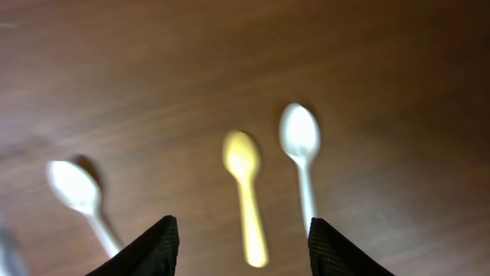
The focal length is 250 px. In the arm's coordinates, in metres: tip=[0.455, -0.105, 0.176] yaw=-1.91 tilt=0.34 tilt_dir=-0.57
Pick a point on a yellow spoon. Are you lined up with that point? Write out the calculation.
Yellow spoon: pixel (240, 152)
Spot straight below the gripper: (230, 153)
Gap right in the image ≈ 0.011 m
Gap up in the image ≈ 0.001 m
Image right, in the arm's axes = (cos(yaw), sin(yaw)) = (cos(-1.91), sin(-1.91)) = (-0.333, -0.943)
Image up, in the arm's axes = (-sin(yaw), cos(yaw)) = (0.943, -0.333)
Move = gap right × image right + gap up × image up = 0.011 × (-0.333, -0.943) + 0.001 × (0.943, -0.333) = (-0.003, -0.011) m
Goal = tip + move = (0.455, -0.105) + (-0.003, -0.011) = (0.452, -0.116) m
Distance to move = √((-0.003)² + (-0.011)²) = 0.011 m
Lined up (within 0.02 m)? 0.011 < 0.02, so yes
